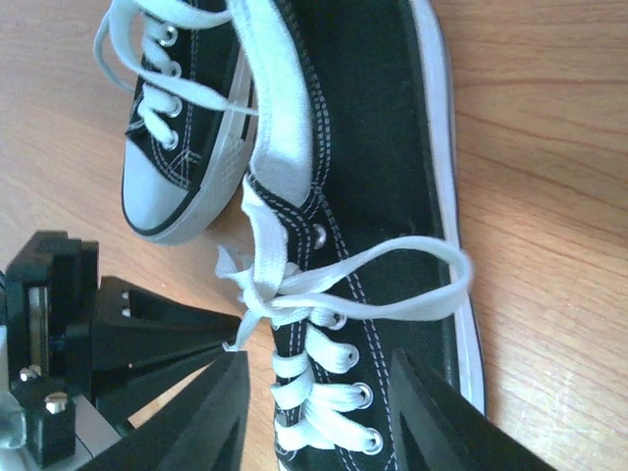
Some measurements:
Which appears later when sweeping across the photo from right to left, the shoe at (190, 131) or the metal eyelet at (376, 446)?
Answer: the shoe
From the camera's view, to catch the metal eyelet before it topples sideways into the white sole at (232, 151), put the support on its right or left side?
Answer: left
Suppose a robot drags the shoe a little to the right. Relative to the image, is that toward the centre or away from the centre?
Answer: toward the centre
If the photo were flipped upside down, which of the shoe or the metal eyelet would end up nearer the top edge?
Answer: the metal eyelet
